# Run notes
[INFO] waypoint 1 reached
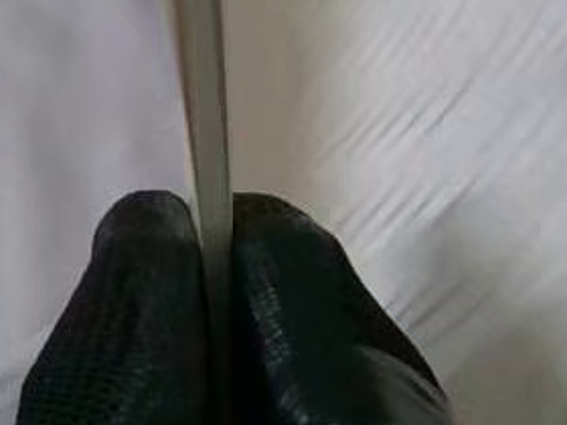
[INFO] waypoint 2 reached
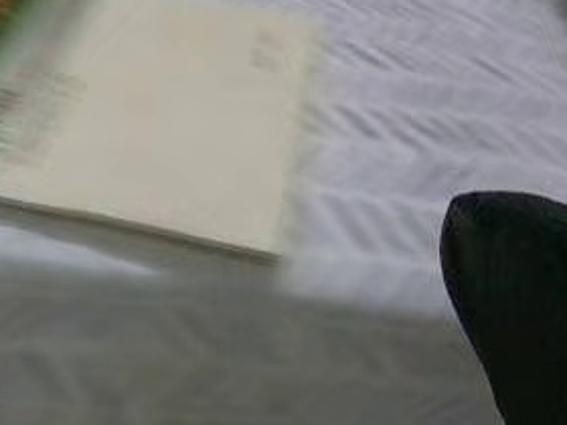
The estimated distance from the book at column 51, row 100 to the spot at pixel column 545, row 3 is 37.8 centimeters.
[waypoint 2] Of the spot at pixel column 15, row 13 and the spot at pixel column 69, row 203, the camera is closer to the spot at pixel column 69, row 203.
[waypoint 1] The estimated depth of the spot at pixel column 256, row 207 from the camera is 8.5 centimeters.
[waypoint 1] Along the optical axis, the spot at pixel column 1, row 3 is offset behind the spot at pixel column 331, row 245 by 87.3 centimeters.
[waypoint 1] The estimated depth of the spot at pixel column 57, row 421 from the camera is 6.4 centimeters.
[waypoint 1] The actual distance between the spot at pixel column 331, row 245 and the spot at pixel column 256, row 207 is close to 0.9 centimeters.
